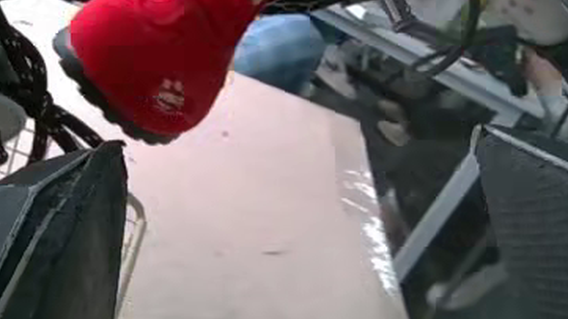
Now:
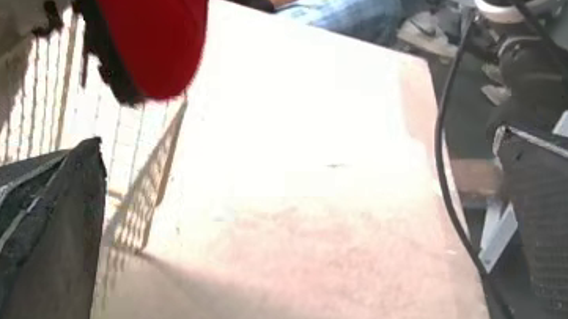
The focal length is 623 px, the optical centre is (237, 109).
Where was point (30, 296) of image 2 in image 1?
on the gripper
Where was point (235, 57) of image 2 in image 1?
hidden
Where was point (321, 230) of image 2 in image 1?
out of view
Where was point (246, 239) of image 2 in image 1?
out of view
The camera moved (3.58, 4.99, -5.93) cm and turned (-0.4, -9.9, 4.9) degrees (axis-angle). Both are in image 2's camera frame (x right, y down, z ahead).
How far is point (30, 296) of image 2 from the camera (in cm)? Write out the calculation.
In image 1: it moves with the camera, so can't triangulate
Depth by eye: about 6.6 cm
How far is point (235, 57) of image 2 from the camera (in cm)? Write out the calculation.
In image 1: hidden, so can't triangulate
Depth by eye: about 62.0 cm
